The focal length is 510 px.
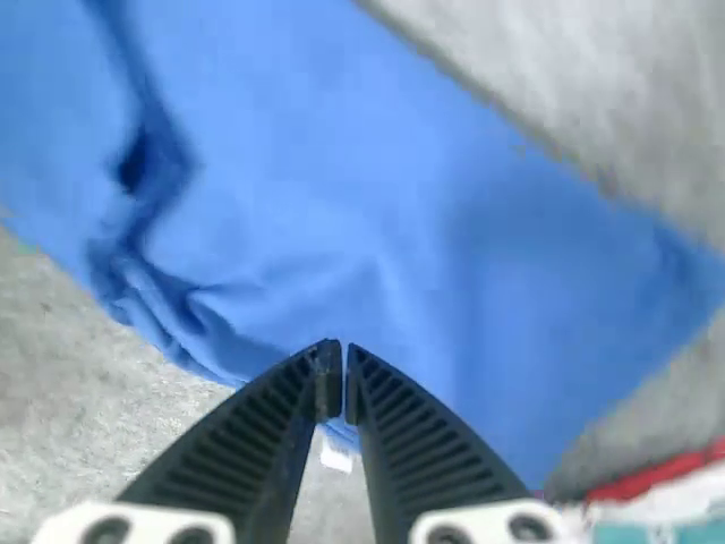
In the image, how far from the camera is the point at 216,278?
19.5cm

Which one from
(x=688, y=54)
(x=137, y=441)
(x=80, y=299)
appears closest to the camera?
(x=688, y=54)

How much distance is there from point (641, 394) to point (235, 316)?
0.171 meters

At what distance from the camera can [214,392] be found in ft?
0.717

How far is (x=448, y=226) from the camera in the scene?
18.6cm

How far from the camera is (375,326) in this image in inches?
7.99

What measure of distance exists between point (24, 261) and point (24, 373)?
2.10 inches

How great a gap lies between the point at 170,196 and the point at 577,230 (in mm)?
146

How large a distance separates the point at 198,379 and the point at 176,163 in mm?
91

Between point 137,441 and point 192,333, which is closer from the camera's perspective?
point 192,333

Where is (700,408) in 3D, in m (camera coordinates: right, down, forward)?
(0.139, 0.058, 0.218)

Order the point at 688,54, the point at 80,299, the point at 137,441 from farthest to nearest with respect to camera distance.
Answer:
the point at 137,441 → the point at 80,299 → the point at 688,54

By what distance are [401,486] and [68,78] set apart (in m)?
0.162

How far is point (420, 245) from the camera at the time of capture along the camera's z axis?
188 millimetres

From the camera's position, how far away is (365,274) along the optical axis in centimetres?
19.4

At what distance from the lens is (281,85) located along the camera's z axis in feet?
0.547

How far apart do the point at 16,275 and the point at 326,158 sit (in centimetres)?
12.9

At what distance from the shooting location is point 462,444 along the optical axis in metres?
0.094

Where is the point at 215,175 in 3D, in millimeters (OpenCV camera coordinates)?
(-55, -34, 178)

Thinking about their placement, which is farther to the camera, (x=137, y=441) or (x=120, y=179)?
(x=137, y=441)

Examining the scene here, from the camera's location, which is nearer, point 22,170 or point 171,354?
point 22,170

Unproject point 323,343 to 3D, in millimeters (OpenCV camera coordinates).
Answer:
(-13, 18, 129)

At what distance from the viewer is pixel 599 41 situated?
16.1 cm
